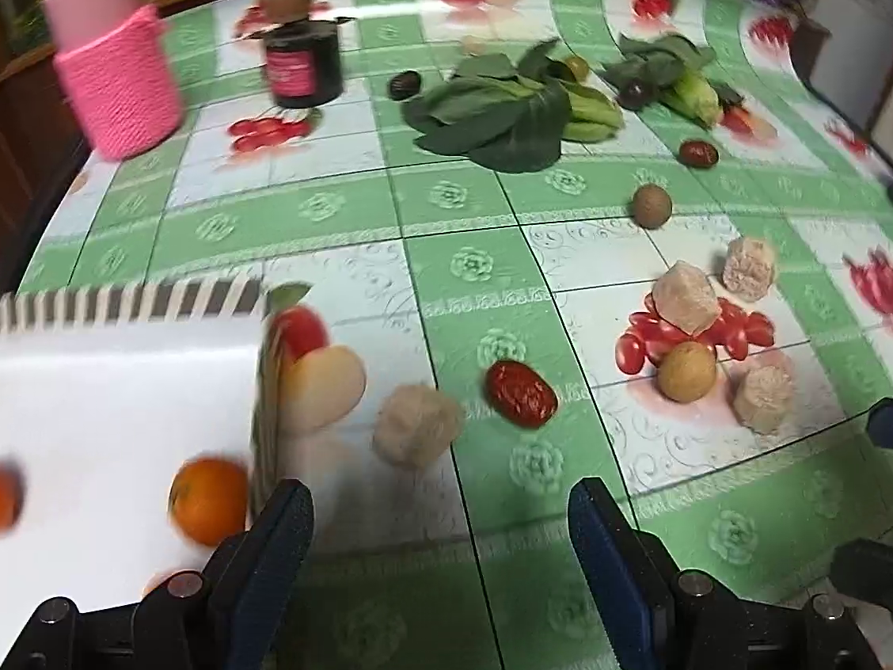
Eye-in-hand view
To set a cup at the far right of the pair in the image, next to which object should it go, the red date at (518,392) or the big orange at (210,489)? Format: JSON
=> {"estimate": "the red date"}
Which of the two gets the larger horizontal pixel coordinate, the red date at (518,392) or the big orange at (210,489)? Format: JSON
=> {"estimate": "the red date"}
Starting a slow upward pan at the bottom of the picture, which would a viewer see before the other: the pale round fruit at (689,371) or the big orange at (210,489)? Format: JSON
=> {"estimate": "the big orange"}
